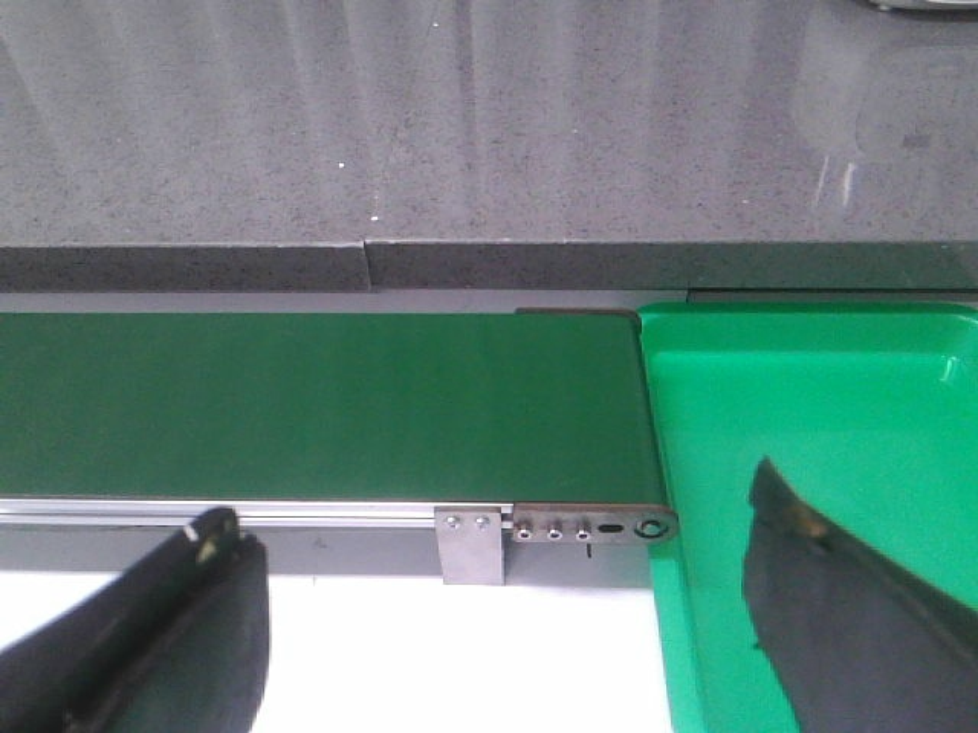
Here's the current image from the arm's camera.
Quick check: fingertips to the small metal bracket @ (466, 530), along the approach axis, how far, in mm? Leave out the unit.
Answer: 228
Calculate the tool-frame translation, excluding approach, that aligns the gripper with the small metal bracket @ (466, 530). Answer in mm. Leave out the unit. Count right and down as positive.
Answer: [-13, 150]
